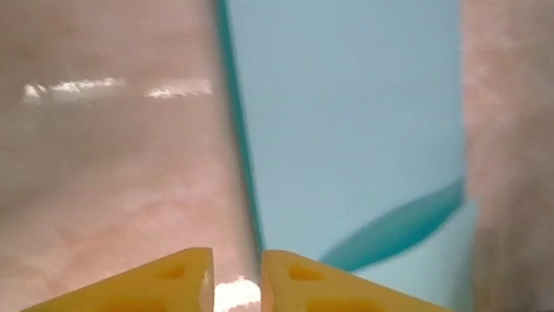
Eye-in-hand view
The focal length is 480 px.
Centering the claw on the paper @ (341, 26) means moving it 3.2 centimetres right and 2.6 centimetres up.
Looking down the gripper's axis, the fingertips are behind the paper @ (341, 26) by 7.5 centimetres.
